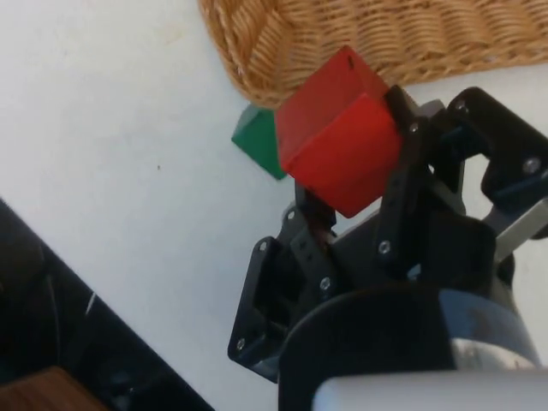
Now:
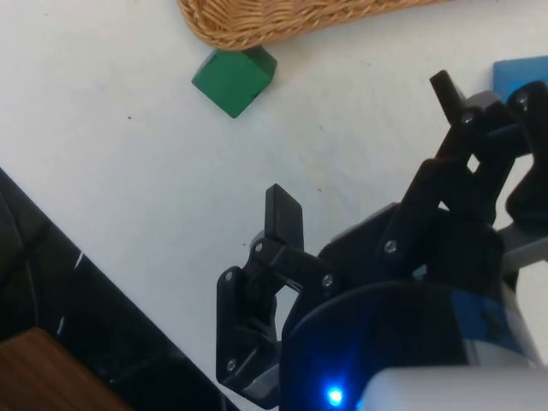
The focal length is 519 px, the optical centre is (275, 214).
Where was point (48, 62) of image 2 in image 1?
[68, 109]
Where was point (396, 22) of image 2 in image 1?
[474, 72]
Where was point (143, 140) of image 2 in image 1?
[173, 193]
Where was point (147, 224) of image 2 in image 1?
[176, 278]
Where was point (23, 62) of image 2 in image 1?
[41, 107]
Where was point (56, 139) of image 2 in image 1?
[77, 189]
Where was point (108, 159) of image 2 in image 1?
[134, 211]
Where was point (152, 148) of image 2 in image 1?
[183, 201]
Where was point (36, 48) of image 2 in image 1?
[55, 93]
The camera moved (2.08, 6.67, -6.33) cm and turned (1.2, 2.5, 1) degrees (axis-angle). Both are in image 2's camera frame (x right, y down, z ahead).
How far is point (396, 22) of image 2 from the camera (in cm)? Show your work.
Match in image 1: (474, 72)
Lens distortion: small
Without the rotation = (474, 72) rotated by (-1.2, -2.5, -1) degrees = (445, 83)
Shift in y = 83 - 22 = 61 px
Pixels from centre = 83 - 214 = -131 px
Depth = (focal length × move down - pixels from centre × move ahead) / shift = (519 × 6.67 - (-131) × (-6.33)) / 61 = (3461.73 - 829.23) / 61 = 2632.5 / 61 = 43.2 cm
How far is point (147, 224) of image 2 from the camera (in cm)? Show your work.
Match in image 1: (176, 278)
Lens distortion: small
Without the rotation = (176, 278) rotated by (-1.2, -2.5, -1) degrees = (153, 292)
Shift in y = 292 - 224 = 68 px
Pixels from centre = 292 - 214 = 78 px
Depth = (focal length × move down - pixels from centre × move ahead) / shift = (519 × 6.67 - 78 × (-6.33)) / 68 = (3461.73 - (-493.74)) / 68 = 3955.47 / 68 = 58.2 cm
